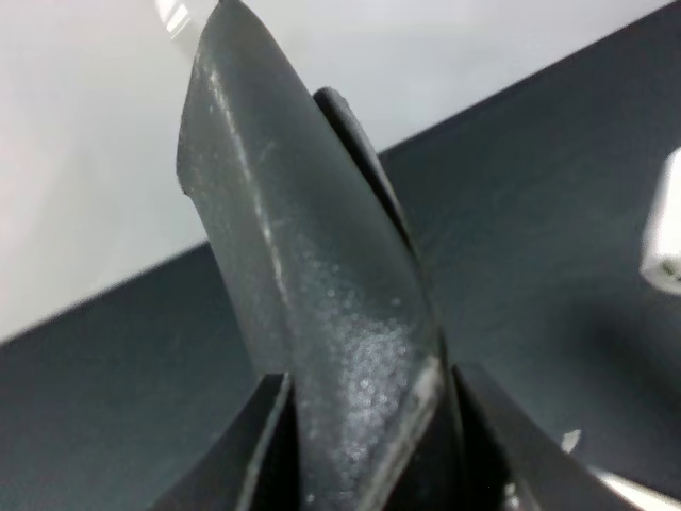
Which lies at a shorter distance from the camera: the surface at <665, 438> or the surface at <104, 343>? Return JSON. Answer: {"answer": "surface at <665, 438>"}
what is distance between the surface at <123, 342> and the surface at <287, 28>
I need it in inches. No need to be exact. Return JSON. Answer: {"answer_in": 11}
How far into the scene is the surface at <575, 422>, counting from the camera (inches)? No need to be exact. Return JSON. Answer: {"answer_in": 16}
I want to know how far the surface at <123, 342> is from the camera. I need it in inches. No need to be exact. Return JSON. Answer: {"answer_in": 21}
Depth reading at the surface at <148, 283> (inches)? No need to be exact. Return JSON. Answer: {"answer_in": 21}
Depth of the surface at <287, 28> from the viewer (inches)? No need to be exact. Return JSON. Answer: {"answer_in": 18}
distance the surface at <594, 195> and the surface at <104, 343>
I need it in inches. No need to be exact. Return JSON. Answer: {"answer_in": 16}
